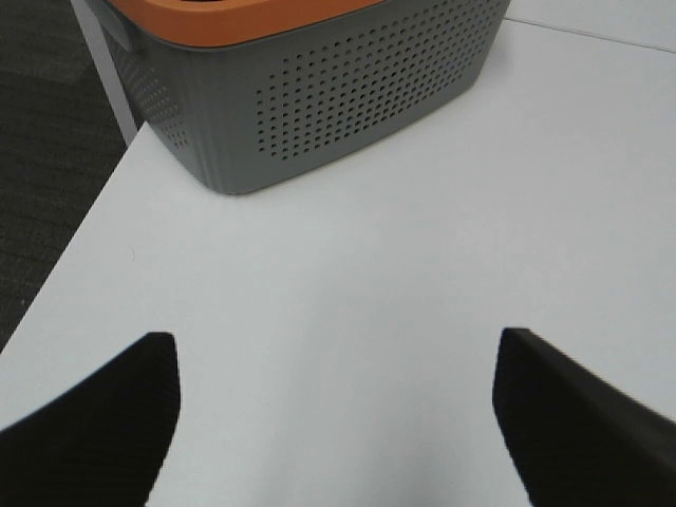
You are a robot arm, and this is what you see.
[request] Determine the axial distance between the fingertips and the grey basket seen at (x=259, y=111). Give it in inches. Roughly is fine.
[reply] 11 inches
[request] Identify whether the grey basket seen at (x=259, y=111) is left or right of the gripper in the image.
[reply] left
